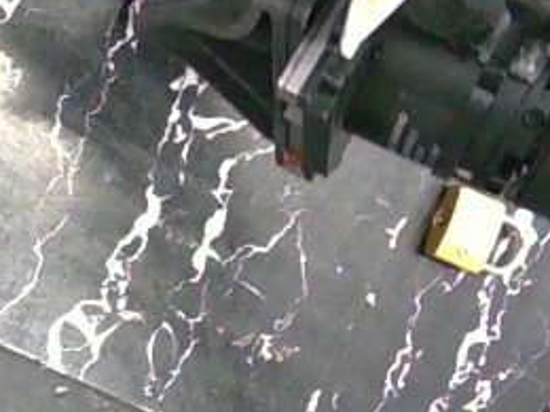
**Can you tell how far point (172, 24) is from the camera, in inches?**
14.2 inches

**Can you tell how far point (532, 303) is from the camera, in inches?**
21.3 inches

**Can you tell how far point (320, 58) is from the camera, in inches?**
11.2 inches

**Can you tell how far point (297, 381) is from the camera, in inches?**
18.3 inches

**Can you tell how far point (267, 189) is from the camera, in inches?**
17.4 inches

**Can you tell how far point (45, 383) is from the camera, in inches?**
15.5 inches

